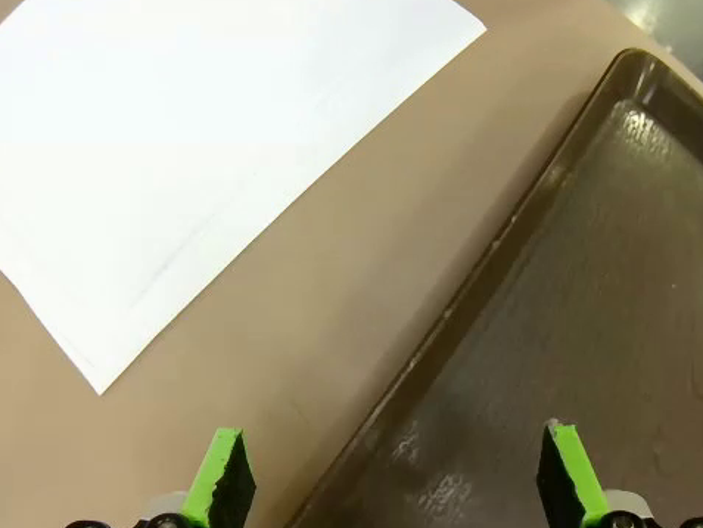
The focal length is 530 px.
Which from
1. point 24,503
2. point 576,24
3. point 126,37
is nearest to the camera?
point 24,503

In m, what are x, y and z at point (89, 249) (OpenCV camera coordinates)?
(-0.133, -0.008, 0.249)

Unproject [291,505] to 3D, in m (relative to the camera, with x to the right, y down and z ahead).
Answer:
(-0.030, 0.112, 0.230)

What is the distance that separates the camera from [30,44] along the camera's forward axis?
27.1cm

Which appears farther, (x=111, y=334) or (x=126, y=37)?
(x=126, y=37)

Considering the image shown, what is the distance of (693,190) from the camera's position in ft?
0.912

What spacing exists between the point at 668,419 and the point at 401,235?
0.585 feet

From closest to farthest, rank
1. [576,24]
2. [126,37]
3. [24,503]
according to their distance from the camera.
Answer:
[24,503] → [126,37] → [576,24]

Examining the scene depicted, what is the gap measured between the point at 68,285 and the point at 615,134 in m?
0.312

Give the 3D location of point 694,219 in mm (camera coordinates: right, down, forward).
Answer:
(206, -29, 274)

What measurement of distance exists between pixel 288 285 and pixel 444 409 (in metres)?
0.094

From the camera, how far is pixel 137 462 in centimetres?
22.9

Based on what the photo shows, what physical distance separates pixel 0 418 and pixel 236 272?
0.150m

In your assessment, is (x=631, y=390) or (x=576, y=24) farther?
(x=576, y=24)

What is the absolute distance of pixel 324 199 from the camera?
26.3cm

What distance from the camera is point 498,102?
11.14 inches

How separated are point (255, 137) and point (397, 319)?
11.7 centimetres

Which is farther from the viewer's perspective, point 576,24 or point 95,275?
point 576,24

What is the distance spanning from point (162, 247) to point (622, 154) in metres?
0.258

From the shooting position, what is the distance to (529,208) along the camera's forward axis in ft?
0.791

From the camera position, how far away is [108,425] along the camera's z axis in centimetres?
23.2

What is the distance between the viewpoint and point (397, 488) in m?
0.232

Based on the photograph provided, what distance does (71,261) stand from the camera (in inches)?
9.71
